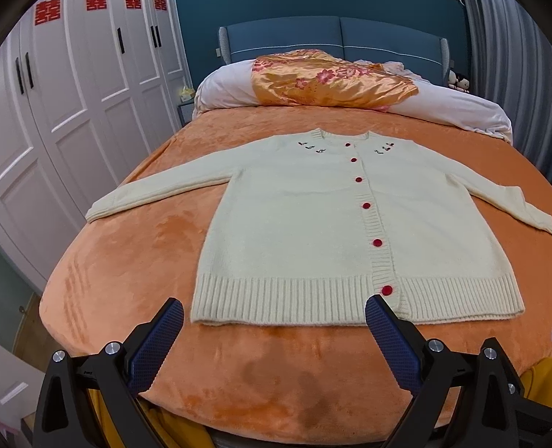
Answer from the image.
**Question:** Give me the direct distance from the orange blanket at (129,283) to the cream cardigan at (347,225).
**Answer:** Approx. 34.5 centimetres

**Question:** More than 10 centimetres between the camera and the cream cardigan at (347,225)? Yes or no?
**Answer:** Yes

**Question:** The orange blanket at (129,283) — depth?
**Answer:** Approx. 28.7 centimetres

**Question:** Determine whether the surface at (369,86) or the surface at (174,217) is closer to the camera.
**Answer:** The surface at (174,217)

